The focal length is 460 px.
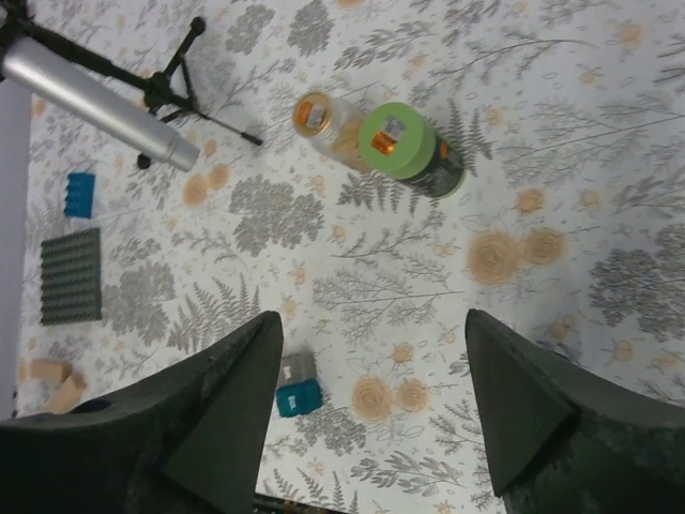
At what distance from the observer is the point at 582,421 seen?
6.3 cm

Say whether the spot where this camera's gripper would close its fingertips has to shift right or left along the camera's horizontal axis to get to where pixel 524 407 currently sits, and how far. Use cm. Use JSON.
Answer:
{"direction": "right", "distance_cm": 2.6}

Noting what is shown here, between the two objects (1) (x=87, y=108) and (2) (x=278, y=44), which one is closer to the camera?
(1) (x=87, y=108)

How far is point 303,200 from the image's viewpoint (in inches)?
19.23

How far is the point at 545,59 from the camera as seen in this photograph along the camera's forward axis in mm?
373

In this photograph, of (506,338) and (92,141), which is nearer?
(506,338)

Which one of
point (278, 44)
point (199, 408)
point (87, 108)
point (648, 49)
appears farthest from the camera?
point (278, 44)

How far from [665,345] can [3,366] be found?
946 mm

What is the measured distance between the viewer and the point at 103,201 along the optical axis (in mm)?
665

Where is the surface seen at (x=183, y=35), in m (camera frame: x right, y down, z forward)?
(-0.202, -0.282, 0.606)

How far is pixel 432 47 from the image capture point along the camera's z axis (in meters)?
0.426

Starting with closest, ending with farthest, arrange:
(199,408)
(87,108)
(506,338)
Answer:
1. (199,408)
2. (506,338)
3. (87,108)

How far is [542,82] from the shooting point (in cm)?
37.3

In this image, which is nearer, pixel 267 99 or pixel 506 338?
pixel 506 338

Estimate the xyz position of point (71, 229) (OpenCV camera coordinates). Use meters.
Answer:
(-0.394, -0.040, 0.700)

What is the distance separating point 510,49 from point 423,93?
83 millimetres

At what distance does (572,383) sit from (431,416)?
341mm

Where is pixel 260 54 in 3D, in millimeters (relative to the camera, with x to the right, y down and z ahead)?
(-92, -231, 536)

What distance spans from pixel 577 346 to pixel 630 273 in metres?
0.068

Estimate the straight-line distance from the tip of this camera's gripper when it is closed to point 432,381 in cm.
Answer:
27.8

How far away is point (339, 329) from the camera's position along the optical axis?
45.4cm

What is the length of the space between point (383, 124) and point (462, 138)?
0.112 metres

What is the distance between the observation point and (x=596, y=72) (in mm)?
352

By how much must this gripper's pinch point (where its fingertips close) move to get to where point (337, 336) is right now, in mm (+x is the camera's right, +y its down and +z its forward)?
(-14, 58, 307)

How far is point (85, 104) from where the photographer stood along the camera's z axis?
0.370 meters

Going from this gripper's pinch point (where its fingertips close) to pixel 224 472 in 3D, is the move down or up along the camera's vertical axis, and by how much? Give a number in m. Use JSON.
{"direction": "down", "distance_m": 0.024}

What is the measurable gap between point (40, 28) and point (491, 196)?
0.376m
